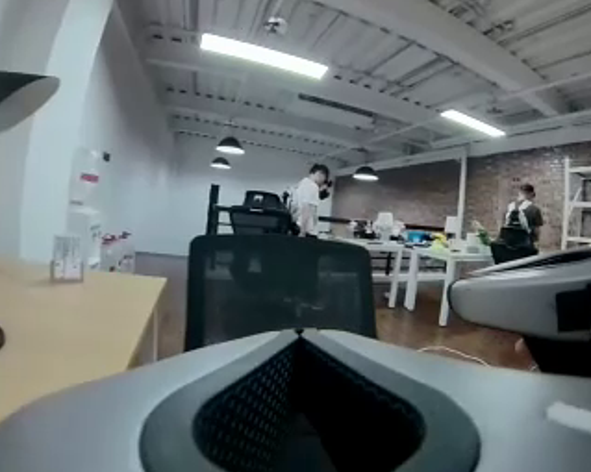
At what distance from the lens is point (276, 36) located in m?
2.710

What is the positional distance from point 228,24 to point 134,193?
2.625m

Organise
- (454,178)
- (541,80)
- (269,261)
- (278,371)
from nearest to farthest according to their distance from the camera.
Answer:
(278,371) → (269,261) → (541,80) → (454,178)

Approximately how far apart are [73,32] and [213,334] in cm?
171.1

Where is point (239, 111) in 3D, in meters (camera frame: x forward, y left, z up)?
(4.652, 1.010, 2.231)

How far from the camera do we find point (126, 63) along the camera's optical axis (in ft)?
8.059

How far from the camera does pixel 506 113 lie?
3638mm

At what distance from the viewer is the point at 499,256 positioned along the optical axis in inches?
109.43

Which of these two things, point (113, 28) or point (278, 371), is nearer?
point (278, 371)

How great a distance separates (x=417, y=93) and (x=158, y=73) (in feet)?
13.452

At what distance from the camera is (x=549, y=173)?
3410 mm

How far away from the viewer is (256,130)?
193.55 inches

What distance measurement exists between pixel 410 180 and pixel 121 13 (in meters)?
5.461

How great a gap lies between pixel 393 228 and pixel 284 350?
3583 mm

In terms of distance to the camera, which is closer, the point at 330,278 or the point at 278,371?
the point at 278,371

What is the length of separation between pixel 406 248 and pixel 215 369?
335.1 cm

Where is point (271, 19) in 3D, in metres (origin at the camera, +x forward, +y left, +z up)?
(1.773, 0.185, 1.676)

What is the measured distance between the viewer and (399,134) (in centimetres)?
496.0

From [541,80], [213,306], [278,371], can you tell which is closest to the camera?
[278,371]

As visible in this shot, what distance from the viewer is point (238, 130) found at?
189.35 inches

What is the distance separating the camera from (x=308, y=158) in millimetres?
5375

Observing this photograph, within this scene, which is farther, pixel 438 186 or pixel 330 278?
pixel 438 186

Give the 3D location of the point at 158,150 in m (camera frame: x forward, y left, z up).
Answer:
(4.458, 2.430, 1.461)
